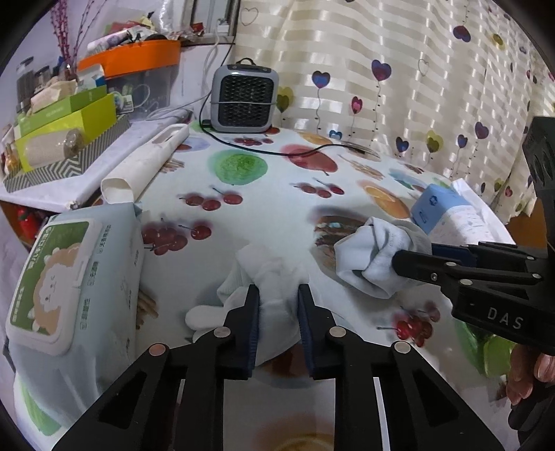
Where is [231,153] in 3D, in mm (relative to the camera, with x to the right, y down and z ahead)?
(-69, -125, 304)

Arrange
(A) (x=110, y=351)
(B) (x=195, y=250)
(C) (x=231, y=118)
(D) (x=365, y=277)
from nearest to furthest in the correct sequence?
1. (A) (x=110, y=351)
2. (D) (x=365, y=277)
3. (B) (x=195, y=250)
4. (C) (x=231, y=118)

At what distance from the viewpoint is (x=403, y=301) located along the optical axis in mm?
168

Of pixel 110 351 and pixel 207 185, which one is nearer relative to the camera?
pixel 110 351

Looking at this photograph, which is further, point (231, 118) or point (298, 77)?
point (298, 77)

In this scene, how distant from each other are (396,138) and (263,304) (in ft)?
2.140

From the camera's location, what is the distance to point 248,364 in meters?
0.067

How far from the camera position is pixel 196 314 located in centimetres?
12.7

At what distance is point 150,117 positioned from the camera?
41.8cm

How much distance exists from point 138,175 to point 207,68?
0.459 metres

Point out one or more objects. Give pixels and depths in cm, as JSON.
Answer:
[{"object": "grey heater", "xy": [244, 99], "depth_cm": 31.5}, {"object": "white paper roll", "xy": [145, 163], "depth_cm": 20.3}, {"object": "white folded sock", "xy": [267, 274], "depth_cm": 11.3}]

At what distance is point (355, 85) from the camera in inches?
16.83

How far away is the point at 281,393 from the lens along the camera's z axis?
0.356 feet

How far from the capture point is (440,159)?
0.534 metres

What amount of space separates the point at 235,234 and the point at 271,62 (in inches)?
18.00

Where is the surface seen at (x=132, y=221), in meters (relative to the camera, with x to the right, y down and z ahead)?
(-0.104, -0.010, 0.129)

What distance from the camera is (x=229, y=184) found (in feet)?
0.804
